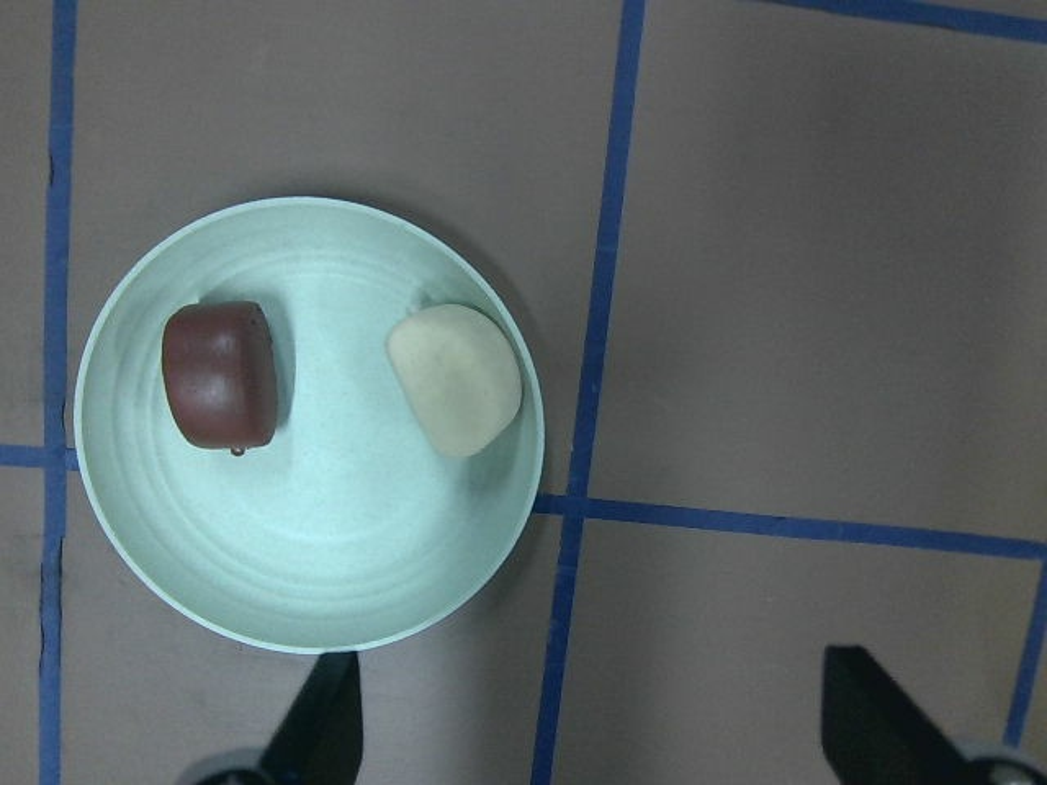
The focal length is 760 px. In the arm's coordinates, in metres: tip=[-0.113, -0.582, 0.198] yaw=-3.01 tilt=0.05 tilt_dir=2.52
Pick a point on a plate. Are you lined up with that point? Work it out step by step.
Plate: at (339, 538)
Going straight down, the gripper lands at: (541, 470)
Gap right in the picture ≈ -0.095 m
Gap up in the picture ≈ -0.037 m
Picture right, in the arm's axes = (cos(yaw), sin(yaw)) = (cos(-3.01), sin(-3.01)) = (-0.991, -0.131)
Picture up, in the arm's axes = (-sin(yaw), cos(yaw)) = (0.131, -0.991)
Move = gap right × picture right + gap up × picture up = -0.095 × (-0.991, -0.131) + (-0.037) × (0.131, -0.991) = (0.089, 0.049) m
New position = tip + move = (-0.113, -0.582) + (0.089, 0.049) = (-0.024, -0.533) m
Distance to move = √(0.089² + 0.049²) = 0.102 m
Lined up (within 0.02 m)? 0.102 ≥ 0.02, so no
